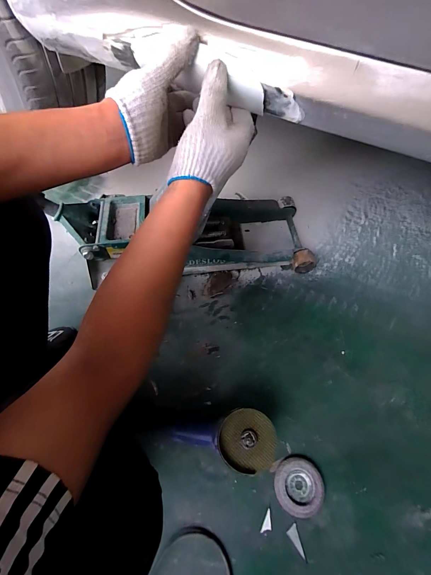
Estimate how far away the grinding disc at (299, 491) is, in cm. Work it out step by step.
Edges: (299, 456), (299, 518)
Actual size ≈ 12.3 cm
Apparent size = 518 − 456 = 62 px
Focal length ≈ 260 px
Depth = focal length × actual size / apparent size = 260 × 12.3 / 62 = 51.6 cm
